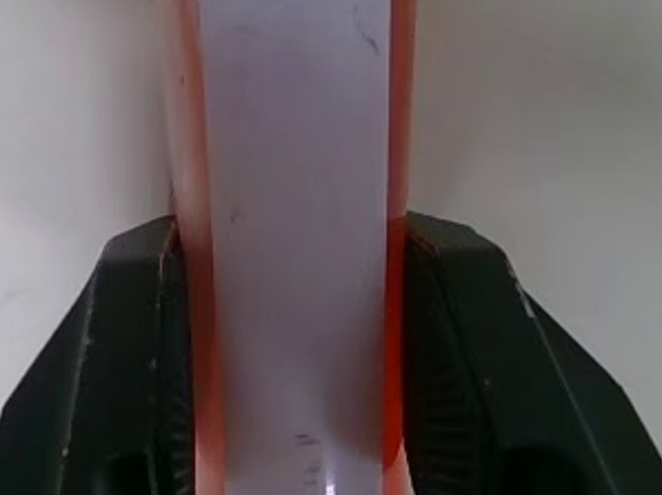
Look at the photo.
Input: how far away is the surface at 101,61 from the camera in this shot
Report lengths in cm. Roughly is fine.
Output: 10
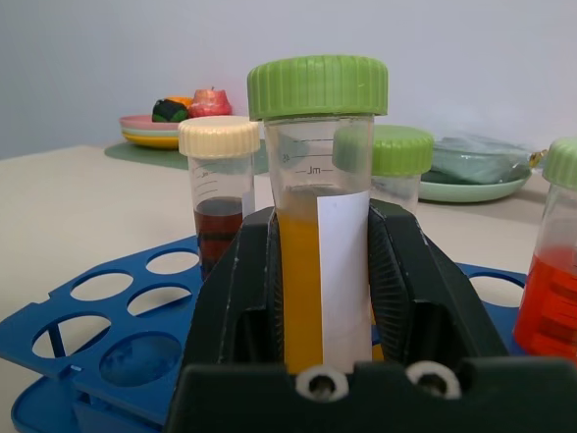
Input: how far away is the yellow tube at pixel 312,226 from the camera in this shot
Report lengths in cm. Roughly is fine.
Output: 9
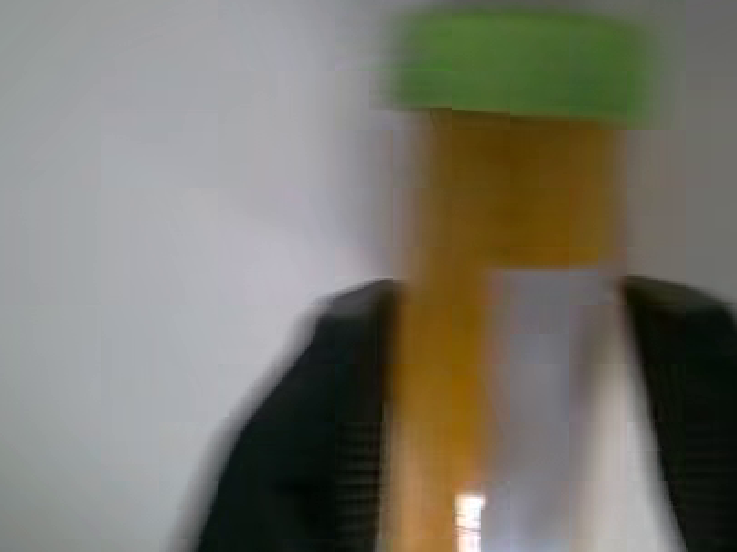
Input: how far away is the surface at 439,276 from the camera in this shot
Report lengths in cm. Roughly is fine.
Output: 11
